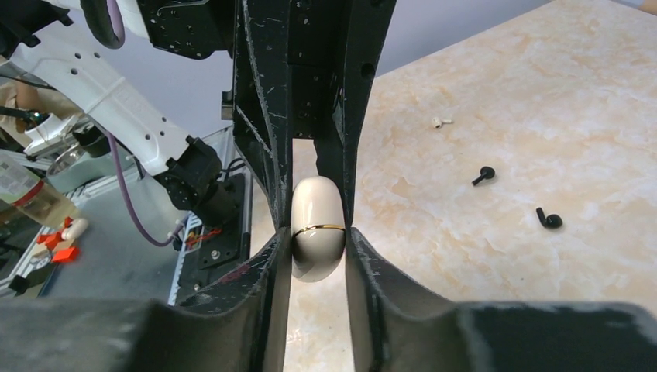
how wide is the glossy cream oval charging case, more than 0.01 metres? Reply YES or NO.
YES

